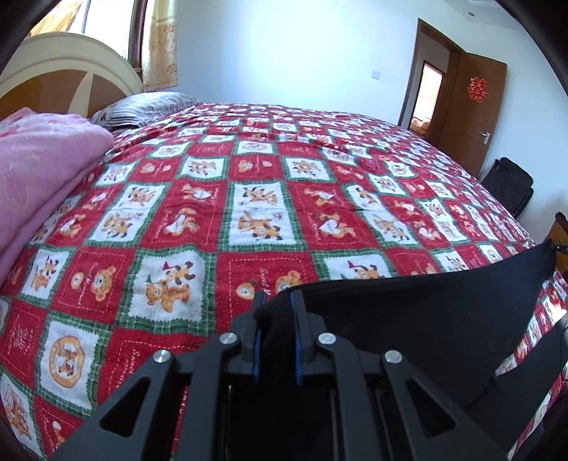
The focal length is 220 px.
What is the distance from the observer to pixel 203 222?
0.250 m

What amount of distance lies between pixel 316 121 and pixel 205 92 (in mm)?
1548

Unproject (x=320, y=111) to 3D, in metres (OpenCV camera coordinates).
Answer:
(0.256, -0.767, 1.100)

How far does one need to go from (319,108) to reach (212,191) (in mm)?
2111

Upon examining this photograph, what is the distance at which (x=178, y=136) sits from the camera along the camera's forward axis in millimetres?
499

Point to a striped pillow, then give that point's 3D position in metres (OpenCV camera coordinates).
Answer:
(142, 110), at (-0.549, -0.535, 0.637)

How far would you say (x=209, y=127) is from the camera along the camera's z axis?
1.889 ft

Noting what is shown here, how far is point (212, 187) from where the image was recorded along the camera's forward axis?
1.027 ft

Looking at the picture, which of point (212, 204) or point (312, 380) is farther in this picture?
point (212, 204)

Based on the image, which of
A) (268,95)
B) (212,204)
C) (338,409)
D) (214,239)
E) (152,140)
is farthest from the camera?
(268,95)

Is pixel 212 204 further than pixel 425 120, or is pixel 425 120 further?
pixel 425 120

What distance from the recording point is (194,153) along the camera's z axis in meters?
0.405

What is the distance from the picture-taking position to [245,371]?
6.3 cm

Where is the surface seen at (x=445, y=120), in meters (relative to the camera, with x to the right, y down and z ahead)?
(2.254, -1.627, 1.900)

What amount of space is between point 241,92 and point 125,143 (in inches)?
68.35

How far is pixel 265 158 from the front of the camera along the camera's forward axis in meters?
0.406

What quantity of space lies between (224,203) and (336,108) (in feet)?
7.207

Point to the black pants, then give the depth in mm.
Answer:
[419,312], 170 mm

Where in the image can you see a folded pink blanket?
(39, 170)

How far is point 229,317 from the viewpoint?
0.541 feet
